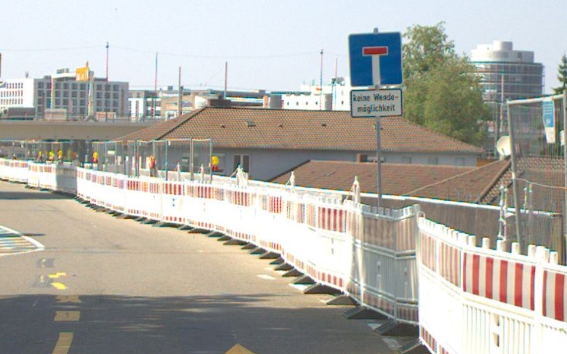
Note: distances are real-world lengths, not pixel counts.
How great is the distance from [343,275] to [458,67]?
270cm

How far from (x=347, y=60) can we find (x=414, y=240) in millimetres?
5599

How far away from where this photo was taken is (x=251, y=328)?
22.9m

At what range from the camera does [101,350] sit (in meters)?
20.6

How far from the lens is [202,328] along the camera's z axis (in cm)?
2302

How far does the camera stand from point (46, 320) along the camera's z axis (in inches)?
950

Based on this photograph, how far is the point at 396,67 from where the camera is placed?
27860mm

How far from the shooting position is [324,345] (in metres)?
20.8

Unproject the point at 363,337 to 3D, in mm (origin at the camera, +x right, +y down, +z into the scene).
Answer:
(700, 1402, 21887)

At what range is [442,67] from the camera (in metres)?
27.9

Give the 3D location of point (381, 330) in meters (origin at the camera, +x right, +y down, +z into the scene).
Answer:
(0.89, 1.40, 22.86)

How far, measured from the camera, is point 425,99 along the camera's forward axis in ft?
90.4

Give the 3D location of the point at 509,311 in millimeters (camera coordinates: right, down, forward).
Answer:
(1361, 803, 15025)

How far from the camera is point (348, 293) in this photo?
28.3 meters
